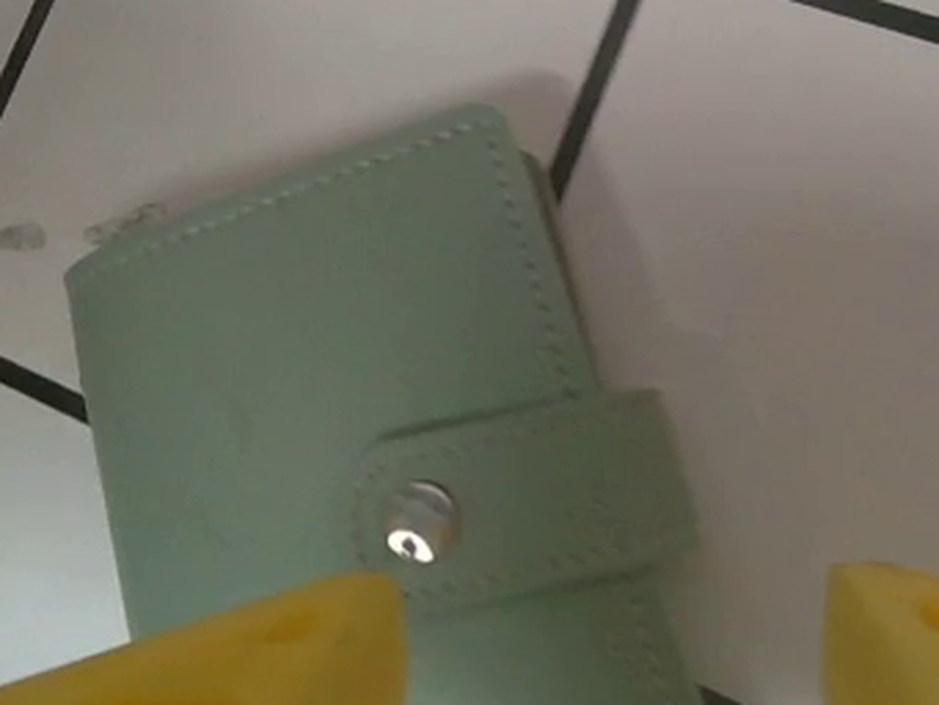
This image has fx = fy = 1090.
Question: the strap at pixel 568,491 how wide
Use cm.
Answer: The strap at pixel 568,491 is roughly 2.2 cm across.

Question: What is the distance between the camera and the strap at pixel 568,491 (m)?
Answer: The depth of the strap at pixel 568,491 is 0.135 m.

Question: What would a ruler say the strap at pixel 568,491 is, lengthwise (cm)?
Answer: Along its longest axis, the strap at pixel 568,491 measures 4.3 cm.

